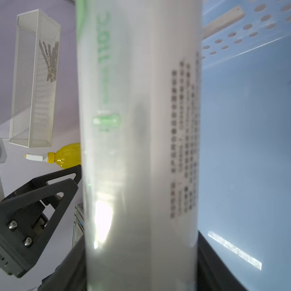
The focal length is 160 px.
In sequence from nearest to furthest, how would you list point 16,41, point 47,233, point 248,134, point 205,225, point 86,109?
1. point 86,109
2. point 47,233
3. point 248,134
4. point 205,225
5. point 16,41

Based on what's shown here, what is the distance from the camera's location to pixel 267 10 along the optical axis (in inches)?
6.01

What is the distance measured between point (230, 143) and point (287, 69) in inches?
3.50

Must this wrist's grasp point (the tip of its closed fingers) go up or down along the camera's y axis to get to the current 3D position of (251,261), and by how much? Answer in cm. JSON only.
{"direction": "down", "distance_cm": 7.4}

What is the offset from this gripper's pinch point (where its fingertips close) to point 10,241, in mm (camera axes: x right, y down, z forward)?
(-128, 38, 59)

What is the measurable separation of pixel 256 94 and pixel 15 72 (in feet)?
1.98

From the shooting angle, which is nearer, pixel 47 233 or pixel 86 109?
pixel 86 109

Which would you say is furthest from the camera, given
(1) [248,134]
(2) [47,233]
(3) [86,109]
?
(1) [248,134]

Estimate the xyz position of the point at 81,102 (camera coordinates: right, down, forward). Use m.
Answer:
(-0.024, -0.016, 0.062)

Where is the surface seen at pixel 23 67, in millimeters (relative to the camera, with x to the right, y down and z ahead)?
(-368, -219, 474)

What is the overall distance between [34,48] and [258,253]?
0.67 meters

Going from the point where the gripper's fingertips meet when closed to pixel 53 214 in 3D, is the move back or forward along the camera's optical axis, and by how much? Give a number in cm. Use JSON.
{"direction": "forward", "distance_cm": 8.4}

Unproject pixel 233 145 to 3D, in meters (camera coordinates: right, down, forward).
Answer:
(0.110, -0.001, 0.208)

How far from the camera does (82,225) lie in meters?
0.60

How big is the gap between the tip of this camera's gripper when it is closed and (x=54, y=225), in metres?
0.13

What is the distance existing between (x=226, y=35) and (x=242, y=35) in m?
0.02

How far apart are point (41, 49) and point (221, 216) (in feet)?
1.76

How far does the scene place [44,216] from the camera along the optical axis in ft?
0.61

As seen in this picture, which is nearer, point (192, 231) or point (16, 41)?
point (192, 231)

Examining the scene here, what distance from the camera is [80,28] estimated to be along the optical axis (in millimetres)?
61

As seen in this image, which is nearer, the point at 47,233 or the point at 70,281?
the point at 70,281

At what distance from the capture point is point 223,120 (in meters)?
0.22

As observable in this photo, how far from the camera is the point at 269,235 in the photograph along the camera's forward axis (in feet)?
0.59

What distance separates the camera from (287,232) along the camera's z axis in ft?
0.55

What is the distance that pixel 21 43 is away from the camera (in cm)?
46.5

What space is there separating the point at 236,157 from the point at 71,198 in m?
0.21

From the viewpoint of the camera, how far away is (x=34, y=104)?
1.337 feet
